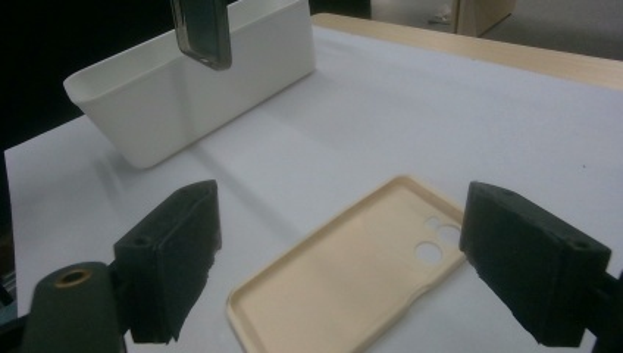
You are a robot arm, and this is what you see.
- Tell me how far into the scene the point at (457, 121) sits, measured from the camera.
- That's 0.304 m.
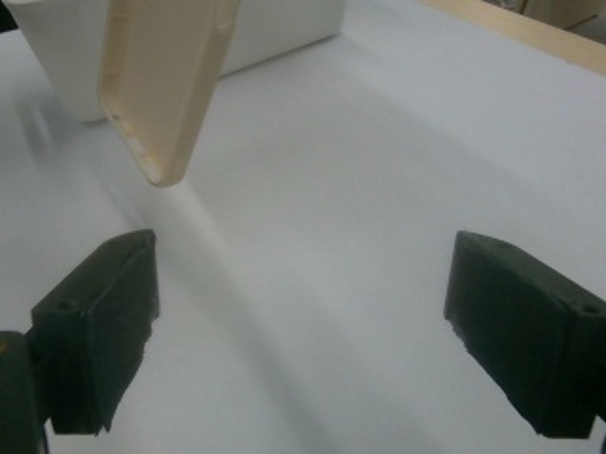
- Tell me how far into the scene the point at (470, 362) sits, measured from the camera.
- That's 0.192 m.
